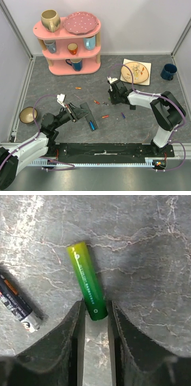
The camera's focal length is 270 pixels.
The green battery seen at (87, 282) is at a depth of 143 millimetres.
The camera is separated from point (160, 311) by 151 millimetres.
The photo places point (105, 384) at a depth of 170 millimetres.
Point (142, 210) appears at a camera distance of 134 millimetres.
